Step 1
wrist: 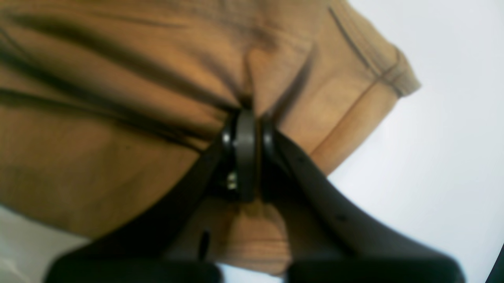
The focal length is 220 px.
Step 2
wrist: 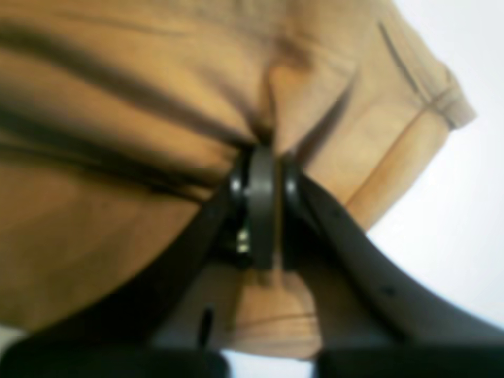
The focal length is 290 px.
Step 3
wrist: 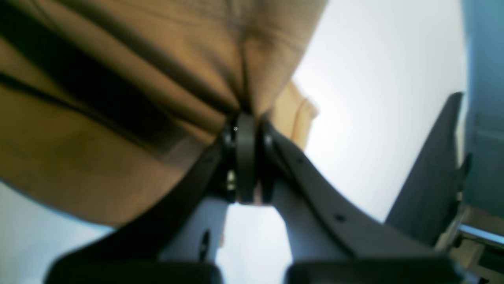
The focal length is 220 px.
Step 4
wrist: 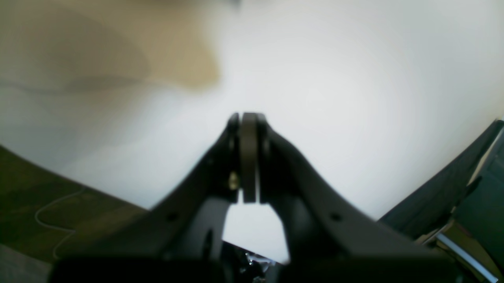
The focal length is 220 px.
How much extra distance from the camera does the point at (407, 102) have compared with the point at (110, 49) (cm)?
14.0 centimetres
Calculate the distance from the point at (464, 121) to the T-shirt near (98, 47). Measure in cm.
50.9 centimetres
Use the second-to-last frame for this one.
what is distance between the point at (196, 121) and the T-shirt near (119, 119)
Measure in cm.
4.5 centimetres
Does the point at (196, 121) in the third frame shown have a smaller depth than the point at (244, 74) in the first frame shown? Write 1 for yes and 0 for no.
0
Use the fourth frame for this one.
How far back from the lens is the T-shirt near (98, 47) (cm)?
10.7 centimetres
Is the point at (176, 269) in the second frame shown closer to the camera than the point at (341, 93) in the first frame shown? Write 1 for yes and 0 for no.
1
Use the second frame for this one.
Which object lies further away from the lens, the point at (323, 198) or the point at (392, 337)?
The point at (323, 198)
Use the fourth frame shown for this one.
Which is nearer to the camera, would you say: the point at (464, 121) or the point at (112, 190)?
The point at (112, 190)
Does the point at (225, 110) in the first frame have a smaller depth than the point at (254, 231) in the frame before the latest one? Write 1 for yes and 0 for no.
1
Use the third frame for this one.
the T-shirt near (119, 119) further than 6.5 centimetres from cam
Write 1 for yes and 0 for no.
1
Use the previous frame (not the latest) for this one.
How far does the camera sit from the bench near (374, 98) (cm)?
30.1 centimetres
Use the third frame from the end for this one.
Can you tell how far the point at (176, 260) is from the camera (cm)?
6.6 centimetres
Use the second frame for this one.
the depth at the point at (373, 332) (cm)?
5.4 centimetres
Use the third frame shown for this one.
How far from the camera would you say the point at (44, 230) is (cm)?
12.6 centimetres
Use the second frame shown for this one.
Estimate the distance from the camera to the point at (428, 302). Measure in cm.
5.2 centimetres
